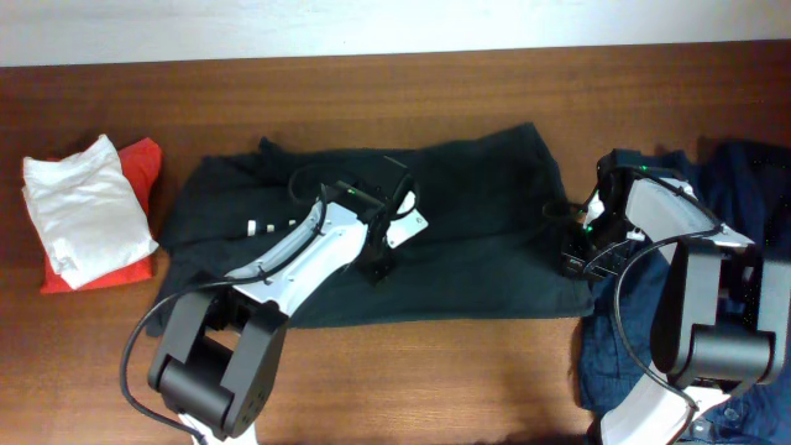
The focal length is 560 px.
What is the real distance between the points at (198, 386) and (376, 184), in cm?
33.0
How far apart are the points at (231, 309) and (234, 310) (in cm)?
0.3
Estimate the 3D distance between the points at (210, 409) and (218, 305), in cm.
8.8
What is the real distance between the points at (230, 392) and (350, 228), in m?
0.207
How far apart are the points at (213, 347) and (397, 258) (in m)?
0.352
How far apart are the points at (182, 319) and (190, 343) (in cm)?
2.1
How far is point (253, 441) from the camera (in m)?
0.640
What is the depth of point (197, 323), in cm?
47.0
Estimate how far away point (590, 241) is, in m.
0.818
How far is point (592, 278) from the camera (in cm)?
85.9
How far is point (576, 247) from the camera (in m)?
0.844
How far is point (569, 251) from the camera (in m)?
0.838
